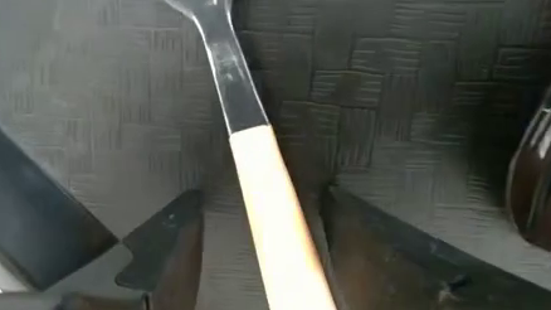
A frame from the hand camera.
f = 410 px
(1) Is the fork @ (x=254, y=149) inside 3.7 centimeters of the manipulator's finger tips? Reply YES or NO.
Solution: YES
